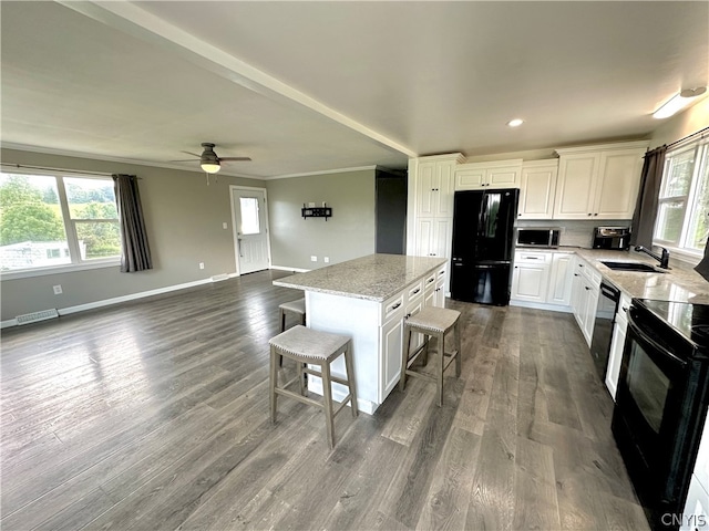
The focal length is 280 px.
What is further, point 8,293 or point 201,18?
point 8,293

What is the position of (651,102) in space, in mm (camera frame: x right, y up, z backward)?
(2634, 1447, -2506)

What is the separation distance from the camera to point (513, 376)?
8.04 ft

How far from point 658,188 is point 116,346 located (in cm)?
606

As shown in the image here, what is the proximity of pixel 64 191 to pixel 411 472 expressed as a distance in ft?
18.7

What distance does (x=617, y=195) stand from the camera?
11.9ft

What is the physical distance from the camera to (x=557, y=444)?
1735 mm

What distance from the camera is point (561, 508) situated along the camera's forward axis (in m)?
1.36

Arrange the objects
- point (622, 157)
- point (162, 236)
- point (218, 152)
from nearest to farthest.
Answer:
1. point (622, 157)
2. point (218, 152)
3. point (162, 236)

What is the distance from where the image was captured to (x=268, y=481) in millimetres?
1521

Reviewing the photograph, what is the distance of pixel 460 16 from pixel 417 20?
0.69ft

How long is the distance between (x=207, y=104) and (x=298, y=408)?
264cm

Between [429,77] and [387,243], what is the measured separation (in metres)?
4.22

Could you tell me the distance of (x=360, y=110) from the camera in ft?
8.73

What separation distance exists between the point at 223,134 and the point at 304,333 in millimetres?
2778

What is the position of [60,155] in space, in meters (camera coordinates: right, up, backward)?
(-4.22, 1.58, -4.06)

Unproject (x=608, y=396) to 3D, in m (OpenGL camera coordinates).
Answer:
(1.93, -1.00, -2.15)

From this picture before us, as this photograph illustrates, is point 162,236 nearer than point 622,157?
No

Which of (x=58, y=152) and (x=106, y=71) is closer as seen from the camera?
(x=106, y=71)

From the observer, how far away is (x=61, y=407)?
7.00 ft

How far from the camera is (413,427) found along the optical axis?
74.3 inches

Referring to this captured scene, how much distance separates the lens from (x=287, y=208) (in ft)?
23.0

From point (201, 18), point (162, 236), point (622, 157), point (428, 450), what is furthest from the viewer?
point (162, 236)
